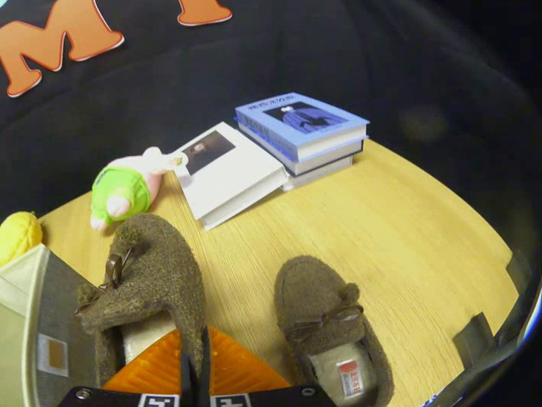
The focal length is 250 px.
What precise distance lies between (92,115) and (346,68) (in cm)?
80.9

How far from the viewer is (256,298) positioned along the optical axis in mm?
272

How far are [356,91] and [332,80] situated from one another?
113mm

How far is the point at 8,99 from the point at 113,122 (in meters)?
0.334

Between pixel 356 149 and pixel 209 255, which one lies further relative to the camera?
pixel 356 149

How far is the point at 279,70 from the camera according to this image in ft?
2.152

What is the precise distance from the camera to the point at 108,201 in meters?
0.330

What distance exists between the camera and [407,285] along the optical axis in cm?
25.5

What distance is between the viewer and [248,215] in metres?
0.393

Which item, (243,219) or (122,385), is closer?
(122,385)

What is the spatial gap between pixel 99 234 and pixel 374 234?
0.483 m

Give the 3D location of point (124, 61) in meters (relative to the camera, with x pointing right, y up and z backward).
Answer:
(-0.319, 0.424, -0.452)

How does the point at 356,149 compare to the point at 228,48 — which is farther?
the point at 228,48

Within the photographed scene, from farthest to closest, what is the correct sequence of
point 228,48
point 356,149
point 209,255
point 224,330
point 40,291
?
1. point 228,48
2. point 356,149
3. point 209,255
4. point 224,330
5. point 40,291

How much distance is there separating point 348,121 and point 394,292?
12.11 inches

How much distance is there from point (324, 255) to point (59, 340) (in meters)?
0.310

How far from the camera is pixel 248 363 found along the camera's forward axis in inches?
3.60

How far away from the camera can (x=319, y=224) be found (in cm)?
35.6

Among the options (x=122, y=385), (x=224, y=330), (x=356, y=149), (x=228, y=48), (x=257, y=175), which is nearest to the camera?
(x=122, y=385)

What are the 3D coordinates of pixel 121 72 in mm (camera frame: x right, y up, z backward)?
(-333, 395, -466)

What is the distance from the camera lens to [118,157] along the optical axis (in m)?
0.595

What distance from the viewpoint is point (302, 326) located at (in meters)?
0.174

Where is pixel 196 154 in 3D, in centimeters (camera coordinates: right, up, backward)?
(-14.7, 11.6, -48.7)
